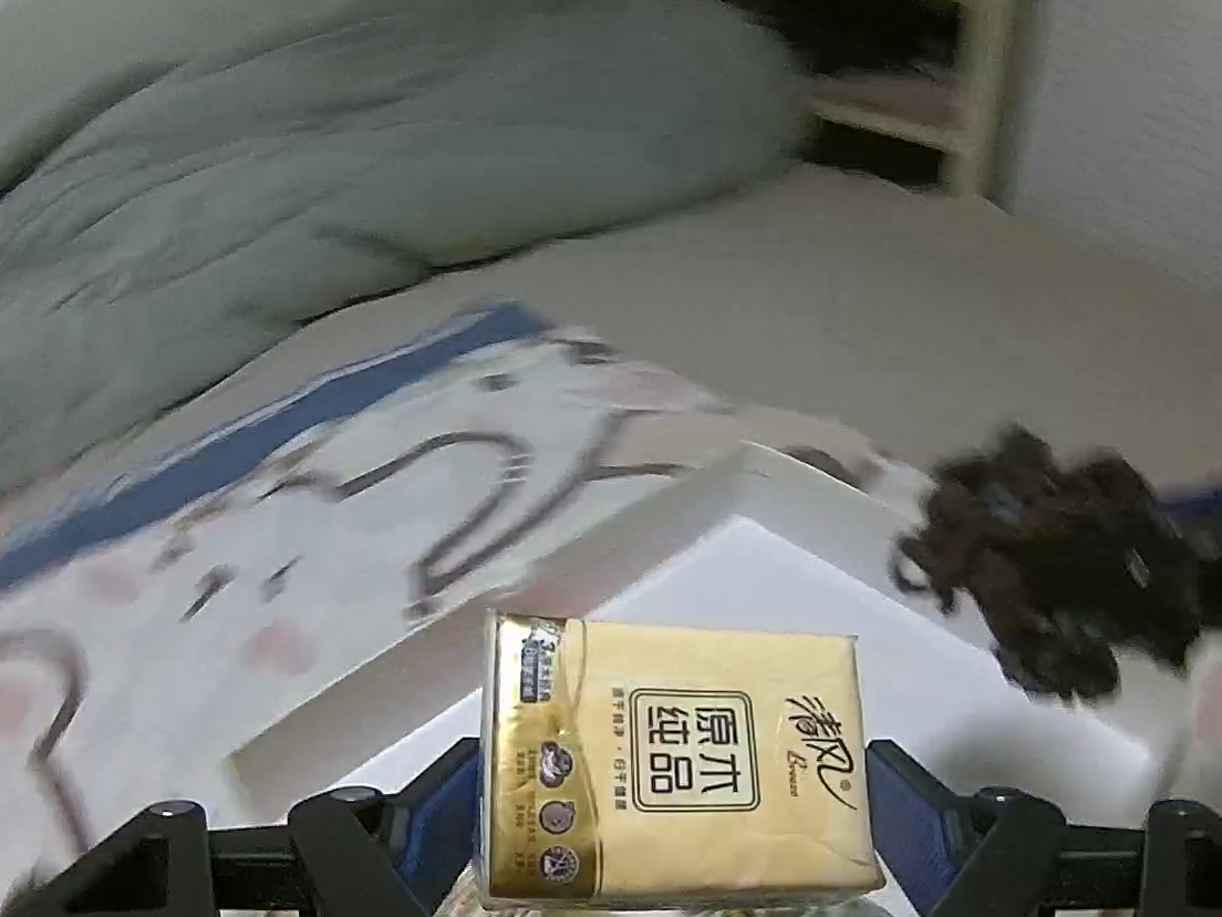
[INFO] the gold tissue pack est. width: 6 cm.
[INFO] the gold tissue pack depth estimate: 13 cm.
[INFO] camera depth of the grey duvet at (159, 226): 58 cm.
